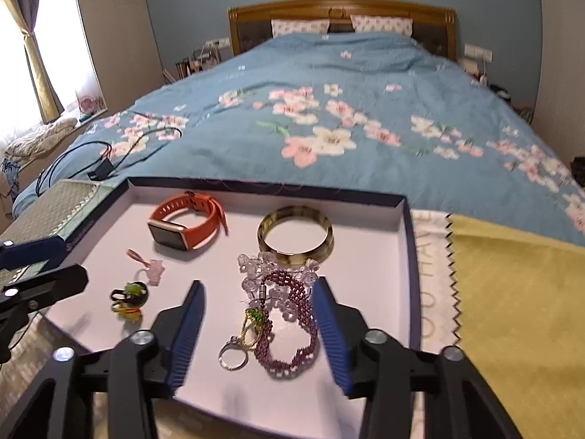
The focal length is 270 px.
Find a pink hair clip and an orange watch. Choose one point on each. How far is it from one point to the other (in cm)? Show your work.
Pink hair clip: at (153, 267), depth ≈ 21.4 cm
Orange watch: at (173, 235), depth ≈ 22.0 cm
Gap in the image plane ≈ 3.2 cm
Depth gap = 22.0 - 21.4 = 0.6 cm
Straight-line distance = √(gap in the image plane² + depth gap²) = √(3.2² + 0.6²) = 3.3 cm
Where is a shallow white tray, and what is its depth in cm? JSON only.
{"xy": [370, 269], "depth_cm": 18.8}
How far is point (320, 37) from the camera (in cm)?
148.3
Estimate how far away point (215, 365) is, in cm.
15.1
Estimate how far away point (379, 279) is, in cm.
18.1
